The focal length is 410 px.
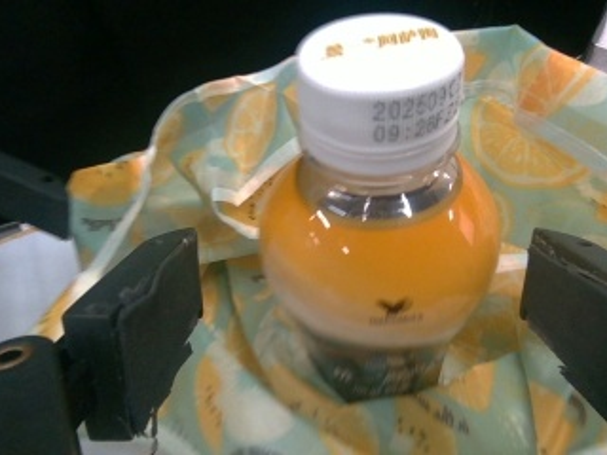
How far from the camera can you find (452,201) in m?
0.085

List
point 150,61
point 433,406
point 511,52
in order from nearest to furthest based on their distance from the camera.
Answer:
point 433,406
point 511,52
point 150,61

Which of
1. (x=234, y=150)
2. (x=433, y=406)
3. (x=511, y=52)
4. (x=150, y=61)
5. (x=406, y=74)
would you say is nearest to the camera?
(x=406, y=74)

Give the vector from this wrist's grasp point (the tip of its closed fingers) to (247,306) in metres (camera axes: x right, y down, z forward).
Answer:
(-0.043, 0.033, 0.098)

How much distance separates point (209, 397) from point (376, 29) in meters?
0.124

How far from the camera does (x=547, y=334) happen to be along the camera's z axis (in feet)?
0.276

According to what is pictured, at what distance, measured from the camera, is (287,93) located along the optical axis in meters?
0.180

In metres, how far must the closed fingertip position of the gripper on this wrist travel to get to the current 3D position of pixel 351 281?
0.028

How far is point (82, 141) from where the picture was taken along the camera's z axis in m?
1.065

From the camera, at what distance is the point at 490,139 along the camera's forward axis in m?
0.178

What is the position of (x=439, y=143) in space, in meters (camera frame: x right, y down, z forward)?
(0.025, -0.016, 0.075)

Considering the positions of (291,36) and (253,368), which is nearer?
(253,368)

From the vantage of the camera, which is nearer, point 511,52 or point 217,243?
point 511,52

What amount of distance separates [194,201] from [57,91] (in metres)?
0.962

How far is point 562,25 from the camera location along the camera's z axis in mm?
1055

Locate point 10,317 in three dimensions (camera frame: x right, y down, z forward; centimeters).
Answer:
(-17.3, 5.3, 25.2)

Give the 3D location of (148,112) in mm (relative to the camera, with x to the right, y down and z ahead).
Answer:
(-409, -306, 1118)

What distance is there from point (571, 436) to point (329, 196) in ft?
0.386

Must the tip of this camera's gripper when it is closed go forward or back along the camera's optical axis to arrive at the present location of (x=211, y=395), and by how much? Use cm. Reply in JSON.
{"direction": "forward", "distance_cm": 2.9}

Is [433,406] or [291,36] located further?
[291,36]

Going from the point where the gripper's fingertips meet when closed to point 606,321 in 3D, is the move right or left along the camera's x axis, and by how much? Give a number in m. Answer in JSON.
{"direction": "right", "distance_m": 0.038}

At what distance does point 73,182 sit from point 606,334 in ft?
0.636

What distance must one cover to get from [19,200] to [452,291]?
0.486 ft

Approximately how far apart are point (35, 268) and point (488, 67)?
28.8 cm

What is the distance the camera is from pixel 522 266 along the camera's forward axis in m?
0.150

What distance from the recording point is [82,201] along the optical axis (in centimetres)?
18.3

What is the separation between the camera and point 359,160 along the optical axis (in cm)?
7.6
